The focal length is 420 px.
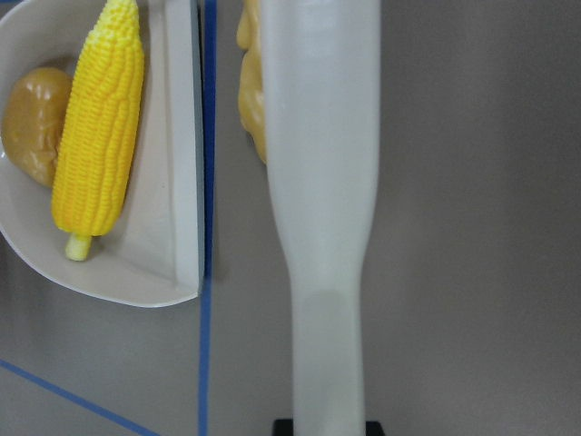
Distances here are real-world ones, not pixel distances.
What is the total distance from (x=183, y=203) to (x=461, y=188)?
200 mm

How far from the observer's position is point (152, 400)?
0.398 m

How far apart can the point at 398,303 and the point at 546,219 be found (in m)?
0.099

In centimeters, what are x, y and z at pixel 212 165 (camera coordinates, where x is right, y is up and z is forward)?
(-6.0, 3.8, 31.7)

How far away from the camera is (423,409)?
0.917 ft

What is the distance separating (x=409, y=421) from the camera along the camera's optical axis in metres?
0.286

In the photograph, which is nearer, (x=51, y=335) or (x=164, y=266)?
(x=164, y=266)

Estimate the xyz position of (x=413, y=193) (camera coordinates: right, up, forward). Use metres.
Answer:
(0.074, 0.014, 0.255)

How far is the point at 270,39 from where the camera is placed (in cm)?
11.4

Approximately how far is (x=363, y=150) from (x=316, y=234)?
27 mm

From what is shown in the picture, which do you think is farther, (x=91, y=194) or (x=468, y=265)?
(x=91, y=194)

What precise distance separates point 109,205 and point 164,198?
42 mm

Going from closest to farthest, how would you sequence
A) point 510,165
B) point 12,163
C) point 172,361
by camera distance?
point 510,165, point 12,163, point 172,361

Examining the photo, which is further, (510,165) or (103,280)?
(103,280)

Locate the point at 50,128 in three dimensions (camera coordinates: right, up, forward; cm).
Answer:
(-18.3, 6.7, 31.8)

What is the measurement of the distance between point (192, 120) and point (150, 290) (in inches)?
5.67

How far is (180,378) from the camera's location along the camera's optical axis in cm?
37.6

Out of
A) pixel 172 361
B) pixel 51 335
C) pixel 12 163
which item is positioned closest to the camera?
pixel 12 163

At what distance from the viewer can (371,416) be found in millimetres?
298

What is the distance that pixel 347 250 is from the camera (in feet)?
0.386

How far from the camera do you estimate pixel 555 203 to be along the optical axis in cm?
22.5

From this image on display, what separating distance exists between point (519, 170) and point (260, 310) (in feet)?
0.662

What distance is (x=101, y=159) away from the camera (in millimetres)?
305
